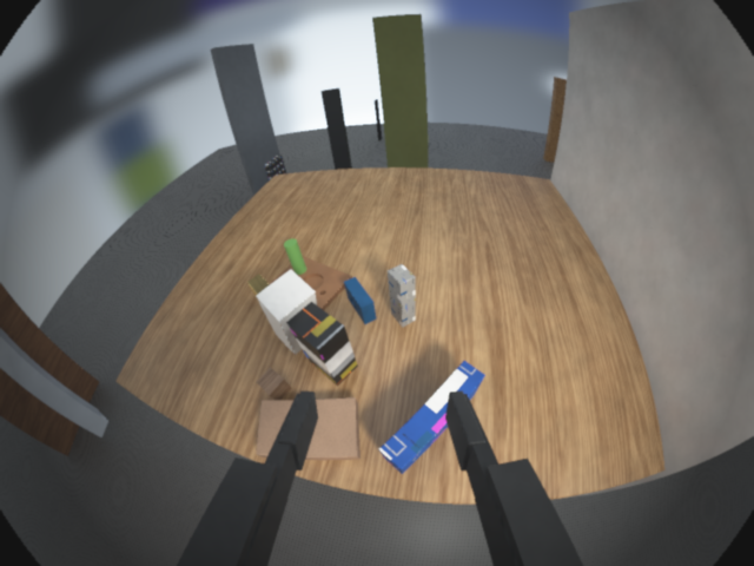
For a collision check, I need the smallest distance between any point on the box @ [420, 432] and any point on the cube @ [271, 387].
0.159 m

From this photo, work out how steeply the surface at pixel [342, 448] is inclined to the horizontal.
0°

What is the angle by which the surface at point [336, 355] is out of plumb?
0°

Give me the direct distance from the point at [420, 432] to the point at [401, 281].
0.183 m

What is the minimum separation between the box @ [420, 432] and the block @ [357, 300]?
0.158 m

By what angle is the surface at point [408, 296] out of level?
90°

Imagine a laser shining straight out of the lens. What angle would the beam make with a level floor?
45°

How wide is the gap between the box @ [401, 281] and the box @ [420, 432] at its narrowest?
0.118 m

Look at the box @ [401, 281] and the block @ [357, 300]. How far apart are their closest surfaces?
0.025 m

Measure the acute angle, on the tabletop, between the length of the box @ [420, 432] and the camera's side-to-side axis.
44°

